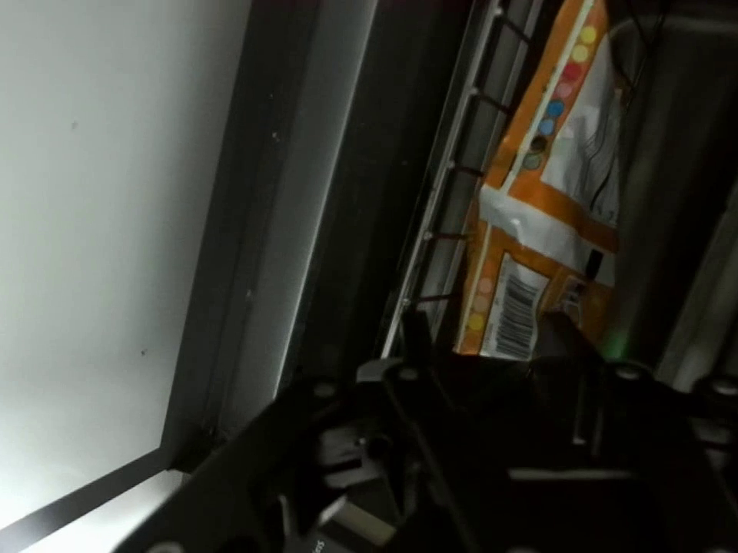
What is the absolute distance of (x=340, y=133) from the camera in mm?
194

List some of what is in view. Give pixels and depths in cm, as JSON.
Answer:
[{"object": "packet", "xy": [554, 207], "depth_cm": 19.7}]

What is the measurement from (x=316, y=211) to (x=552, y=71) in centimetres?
9.2

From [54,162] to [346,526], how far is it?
145mm

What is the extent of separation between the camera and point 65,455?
16.2cm

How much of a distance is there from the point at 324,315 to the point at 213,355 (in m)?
0.045

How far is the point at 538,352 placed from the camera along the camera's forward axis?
0.175 m

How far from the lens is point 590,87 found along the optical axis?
0.626 ft

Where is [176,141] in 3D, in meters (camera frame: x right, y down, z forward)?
(-0.053, -0.037, 0.158)

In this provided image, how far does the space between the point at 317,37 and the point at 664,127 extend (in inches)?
9.54

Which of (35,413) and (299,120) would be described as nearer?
(35,413)

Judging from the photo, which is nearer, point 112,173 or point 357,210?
point 112,173

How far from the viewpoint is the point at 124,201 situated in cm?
15.1

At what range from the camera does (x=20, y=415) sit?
14.6 centimetres

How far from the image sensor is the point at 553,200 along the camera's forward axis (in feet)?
0.640

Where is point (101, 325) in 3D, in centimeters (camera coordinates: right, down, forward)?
(-7.4, 1.3, 15.8)

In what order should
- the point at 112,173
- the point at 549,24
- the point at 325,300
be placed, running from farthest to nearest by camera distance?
the point at 325,300, the point at 549,24, the point at 112,173

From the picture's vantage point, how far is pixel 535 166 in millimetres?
190
